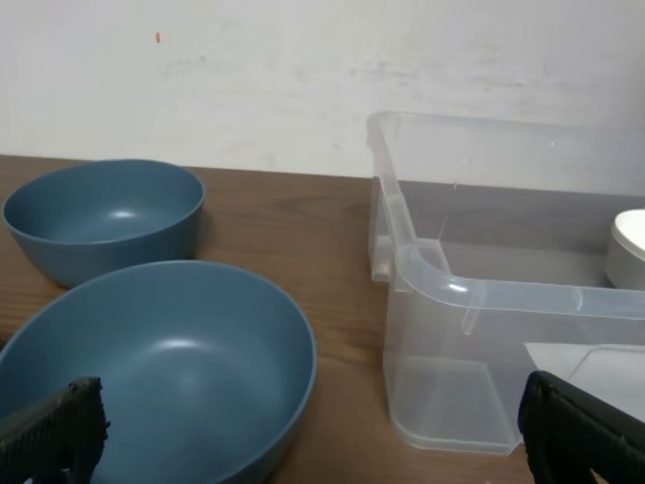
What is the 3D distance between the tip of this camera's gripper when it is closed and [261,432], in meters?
0.19

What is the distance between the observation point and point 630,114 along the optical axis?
1.873 ft

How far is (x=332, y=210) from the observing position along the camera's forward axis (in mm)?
530

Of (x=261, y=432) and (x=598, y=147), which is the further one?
(x=598, y=147)

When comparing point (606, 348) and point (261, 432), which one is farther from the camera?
point (261, 432)

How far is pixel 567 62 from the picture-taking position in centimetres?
53.6

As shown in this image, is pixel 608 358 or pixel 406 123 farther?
pixel 406 123

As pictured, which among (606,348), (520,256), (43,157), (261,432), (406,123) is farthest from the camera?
(43,157)

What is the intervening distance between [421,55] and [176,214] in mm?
345

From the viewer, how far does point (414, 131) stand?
1.336 ft

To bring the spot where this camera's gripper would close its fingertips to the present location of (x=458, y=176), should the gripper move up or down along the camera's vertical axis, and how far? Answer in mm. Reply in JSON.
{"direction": "up", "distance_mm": 97}

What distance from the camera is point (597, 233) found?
0.46m

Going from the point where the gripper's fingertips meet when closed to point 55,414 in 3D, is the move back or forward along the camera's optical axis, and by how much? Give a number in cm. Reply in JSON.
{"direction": "back", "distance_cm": 1.8}

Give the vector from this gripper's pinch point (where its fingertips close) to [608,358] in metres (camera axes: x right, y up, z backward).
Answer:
(0.141, -0.022, -0.117)

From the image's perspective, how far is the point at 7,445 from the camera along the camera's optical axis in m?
0.07

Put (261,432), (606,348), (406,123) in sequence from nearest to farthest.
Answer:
(606,348)
(261,432)
(406,123)

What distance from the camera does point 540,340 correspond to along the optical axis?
207 mm

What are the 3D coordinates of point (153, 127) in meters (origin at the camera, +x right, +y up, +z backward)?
(-0.228, 0.155, -0.578)

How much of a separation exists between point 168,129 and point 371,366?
1.407 ft

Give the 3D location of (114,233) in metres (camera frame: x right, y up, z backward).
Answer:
(-0.217, 0.009, -0.445)

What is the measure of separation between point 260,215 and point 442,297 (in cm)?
34.5

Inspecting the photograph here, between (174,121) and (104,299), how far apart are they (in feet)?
1.16

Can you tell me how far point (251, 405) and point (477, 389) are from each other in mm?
139

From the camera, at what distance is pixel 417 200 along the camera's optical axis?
0.45m

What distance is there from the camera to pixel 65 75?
540 mm

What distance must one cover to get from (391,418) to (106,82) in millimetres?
523

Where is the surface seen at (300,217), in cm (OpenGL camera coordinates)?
(-2.7, 2.9, -51.1)
